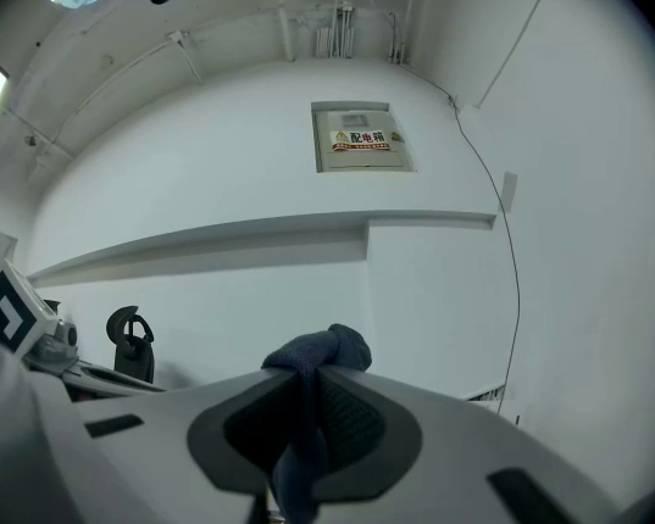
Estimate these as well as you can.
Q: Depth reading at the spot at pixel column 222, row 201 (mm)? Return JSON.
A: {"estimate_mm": 698}
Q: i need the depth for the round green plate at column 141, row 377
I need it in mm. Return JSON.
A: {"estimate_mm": null}
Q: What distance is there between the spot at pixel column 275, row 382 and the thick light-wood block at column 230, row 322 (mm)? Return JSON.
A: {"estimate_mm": null}
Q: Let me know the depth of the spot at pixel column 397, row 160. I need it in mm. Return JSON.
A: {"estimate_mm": 845}
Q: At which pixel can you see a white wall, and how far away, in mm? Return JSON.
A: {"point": [222, 145], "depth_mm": 792}
